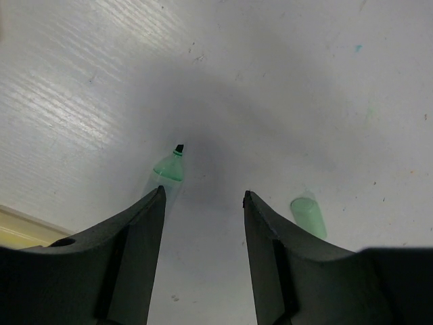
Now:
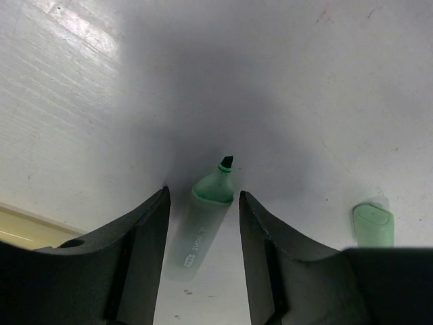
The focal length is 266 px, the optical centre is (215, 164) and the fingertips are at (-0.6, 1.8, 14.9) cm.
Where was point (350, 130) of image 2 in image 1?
[271, 143]
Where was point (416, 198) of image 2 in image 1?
[333, 192]
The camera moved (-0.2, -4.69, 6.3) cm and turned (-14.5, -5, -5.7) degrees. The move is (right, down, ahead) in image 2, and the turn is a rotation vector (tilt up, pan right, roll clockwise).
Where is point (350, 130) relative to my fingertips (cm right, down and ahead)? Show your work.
In image 1: (271, 143)
Lens distortion: small
Corrected for the turn = (271, 143) rotated by (14.5, 5, 5.7) degrees = (305, 79)
Parallax in y = 79 - 130 = -51 px
Pixels from centre = 79 - 164 = -85 px
Depth = (focal length * move down - pixels from centre * move ahead) / parallax = (266 * (-4.69) - (-85) * 6.3) / (-51) = (-1247.54 - (-535.5)) / (-51) = -712.04 / (-51) = 14.0 cm
Right of the camera = (x - centre x) * depth / focal length = (350 - 215) * 14.0 / 266 = 7.1 cm
Down from the camera = (y - centre y) * depth / focal length = (130 - 164) * 14.0 / 266 = -1.8 cm
Offset = (right, down, depth) - fingertips = (7.1, -1.8, 14.0) - (-0.6, 1.8, 14.9) = (7.7, -3.6, -0.9) cm
Would the fingertips close on that exact spot? no
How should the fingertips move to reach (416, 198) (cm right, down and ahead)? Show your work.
In image 1: (333, 192)
Lens distortion: small
Corrected for the turn = (333, 192) rotated by (14.5, 5, 5.7) degrees = (362, 137)
Parallax in y = 137 - 198 = -61 px
Pixels from centre = 137 - 164 = -27 px
Depth = (focal length * move down - pixels from centre * move ahead) / parallax = (266 * (-4.69) - (-27) * 6.3) / (-61) = (-1247.54 - (-170.1)) / (-61) = -1077.44 / (-61) = 17.7 cm
Right of the camera ≈ 13.6 cm
Down from the camera ≈ 2.3 cm
Offset = (right, down, depth) - fingertips = (13.6, 2.3, 17.7) - (-0.6, 1.8, 14.9) = (14.2, 0.5, 2.8) cm
Would the fingertips close on that exact spot? no
